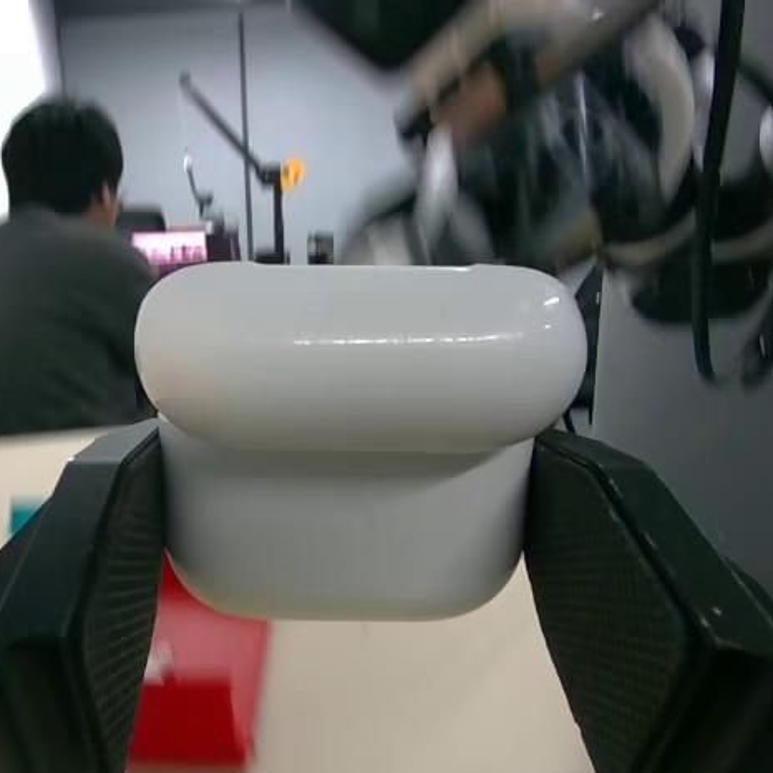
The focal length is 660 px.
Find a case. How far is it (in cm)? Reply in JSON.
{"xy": [354, 438], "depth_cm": 7.9}
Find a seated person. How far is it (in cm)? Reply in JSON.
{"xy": [52, 314], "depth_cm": 90.6}
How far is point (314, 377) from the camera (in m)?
0.075
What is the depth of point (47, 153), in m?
0.943
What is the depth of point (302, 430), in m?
0.078
